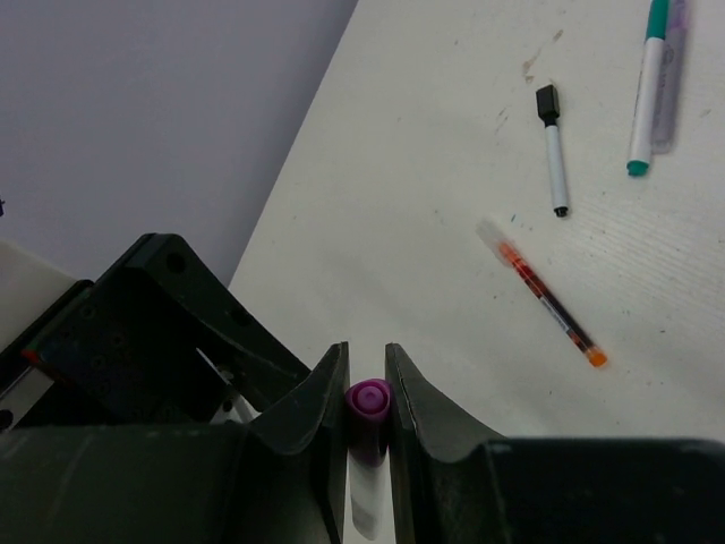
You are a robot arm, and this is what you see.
Judging by eye, the point at (x=628, y=455) is 32 millimetres from the camera.
Along the camera's viewing axis, the point at (x=403, y=322) is 409 millimetres out.
The point at (x=24, y=490) is at a depth of 31 millimetres.
The point at (x=126, y=159) sits 537 millimetres from the camera.
Between the point at (x=69, y=57) and the point at (x=707, y=70), the one that lies farther from the camera is the point at (x=69, y=57).
The 3D distance between the point at (x=606, y=431) and the point at (x=69, y=57) comes to 600 millimetres.
The camera's distance to the point at (x=606, y=431) comes out to 277 millimetres.
